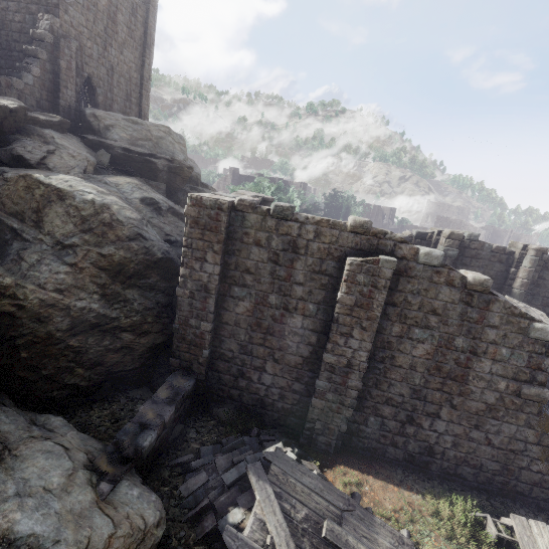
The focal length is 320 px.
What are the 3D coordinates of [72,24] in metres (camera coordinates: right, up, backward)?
(-11.49, 14.23, -18.05)

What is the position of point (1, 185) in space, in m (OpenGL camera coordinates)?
(-8.27, 2.70, -9.63)

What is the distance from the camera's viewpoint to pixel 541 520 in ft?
32.5

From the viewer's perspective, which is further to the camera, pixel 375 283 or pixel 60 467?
pixel 375 283

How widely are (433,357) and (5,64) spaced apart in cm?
2594

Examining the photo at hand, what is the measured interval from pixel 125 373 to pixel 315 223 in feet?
27.8

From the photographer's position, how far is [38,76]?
16.5 m

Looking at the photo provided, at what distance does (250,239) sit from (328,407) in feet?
19.4

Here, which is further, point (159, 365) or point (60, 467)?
point (159, 365)

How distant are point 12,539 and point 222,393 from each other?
22.5 feet

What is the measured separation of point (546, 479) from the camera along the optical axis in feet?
33.3

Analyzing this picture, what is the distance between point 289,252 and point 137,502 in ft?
23.2

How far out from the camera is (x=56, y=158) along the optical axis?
1204 cm

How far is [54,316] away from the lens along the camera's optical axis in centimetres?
938

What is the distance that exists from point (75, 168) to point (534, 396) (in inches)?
674

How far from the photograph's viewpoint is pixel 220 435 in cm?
1051

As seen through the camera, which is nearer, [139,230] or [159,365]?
[139,230]

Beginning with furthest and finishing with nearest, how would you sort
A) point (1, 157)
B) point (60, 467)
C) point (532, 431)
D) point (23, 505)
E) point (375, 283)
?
point (1, 157) → point (532, 431) → point (375, 283) → point (60, 467) → point (23, 505)

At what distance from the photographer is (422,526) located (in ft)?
28.9

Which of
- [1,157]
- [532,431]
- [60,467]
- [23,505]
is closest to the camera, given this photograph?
[23,505]

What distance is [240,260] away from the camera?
10196 millimetres

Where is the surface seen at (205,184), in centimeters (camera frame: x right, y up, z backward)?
(-554, 722, -2562)

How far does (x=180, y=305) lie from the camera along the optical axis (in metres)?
10.6
